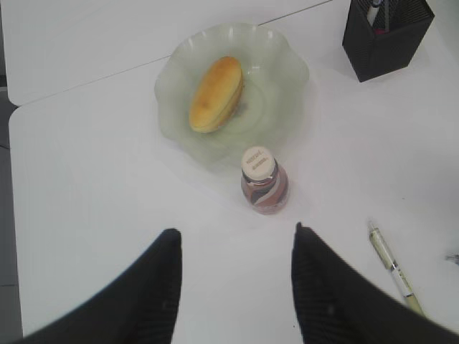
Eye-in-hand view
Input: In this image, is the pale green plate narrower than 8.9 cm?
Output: no
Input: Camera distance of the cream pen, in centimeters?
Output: 43.5
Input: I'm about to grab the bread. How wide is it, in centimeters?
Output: 6.1
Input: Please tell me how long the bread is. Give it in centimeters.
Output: 11.8
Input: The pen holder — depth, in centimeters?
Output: 43.6
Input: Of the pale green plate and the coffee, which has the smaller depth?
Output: coffee
